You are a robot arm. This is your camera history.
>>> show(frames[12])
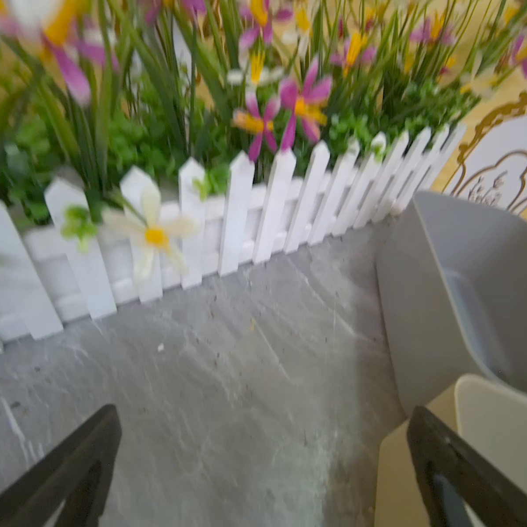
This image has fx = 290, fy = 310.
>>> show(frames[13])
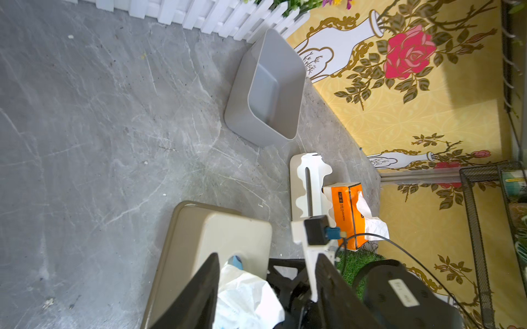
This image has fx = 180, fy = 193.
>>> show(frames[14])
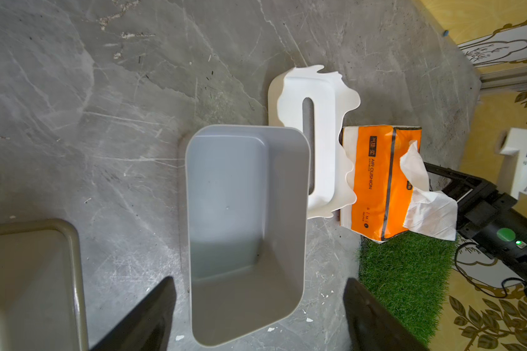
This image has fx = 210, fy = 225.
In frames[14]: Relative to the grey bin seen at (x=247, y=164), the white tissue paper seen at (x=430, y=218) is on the right in the image.
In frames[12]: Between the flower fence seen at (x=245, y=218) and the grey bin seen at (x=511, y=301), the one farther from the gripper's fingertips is the grey bin.
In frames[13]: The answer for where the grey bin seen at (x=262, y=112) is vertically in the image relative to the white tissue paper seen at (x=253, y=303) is up.
